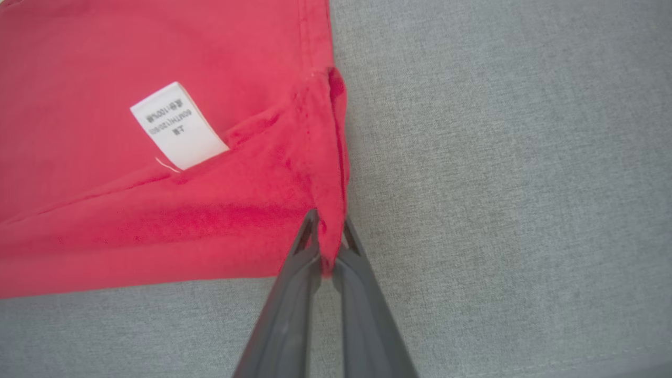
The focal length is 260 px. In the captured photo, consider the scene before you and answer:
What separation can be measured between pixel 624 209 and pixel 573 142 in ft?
0.138

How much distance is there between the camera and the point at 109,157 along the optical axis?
0.163m

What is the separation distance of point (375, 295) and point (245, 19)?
187mm

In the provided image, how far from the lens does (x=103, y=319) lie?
0.484 ft

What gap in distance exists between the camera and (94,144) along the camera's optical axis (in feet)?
0.547

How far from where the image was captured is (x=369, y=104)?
15.2 cm

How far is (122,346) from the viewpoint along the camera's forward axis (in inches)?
5.65

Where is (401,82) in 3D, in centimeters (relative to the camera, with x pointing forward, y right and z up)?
(15.4, 3.8, 6.1)

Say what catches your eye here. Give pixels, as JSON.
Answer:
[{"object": "white care label", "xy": [175, 126]}, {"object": "red cloth", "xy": [157, 226]}]

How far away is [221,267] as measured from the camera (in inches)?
5.46

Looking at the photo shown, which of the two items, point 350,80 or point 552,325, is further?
point 350,80

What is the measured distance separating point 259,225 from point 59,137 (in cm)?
16.3

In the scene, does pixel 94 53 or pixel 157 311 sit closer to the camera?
pixel 157 311

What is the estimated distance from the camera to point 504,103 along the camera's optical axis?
5.62 inches

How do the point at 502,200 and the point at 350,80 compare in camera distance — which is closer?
the point at 502,200

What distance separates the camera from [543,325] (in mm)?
117

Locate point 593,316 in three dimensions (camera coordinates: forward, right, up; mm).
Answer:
(115, 126, -62)

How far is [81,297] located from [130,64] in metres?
0.155
